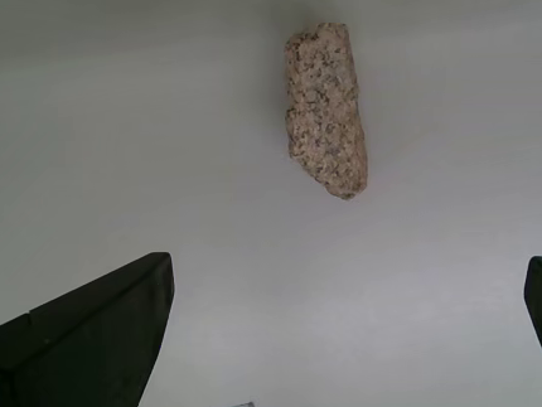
The camera depth at point (354, 34) is 0.201 metres.
The nearer to the camera, of point (537, 295) and point (381, 316), is point (537, 295).
Of point (172, 137) and point (159, 296), the camera is farther from point (172, 137).
Point (381, 316) lies at a distance from point (159, 296) of about 0.158 metres.
Measured in 3D, the distance from point (372, 392) to point (20, 184) is 0.193 metres.
Measured from the camera, point (372, 392) is 0.247 metres away.
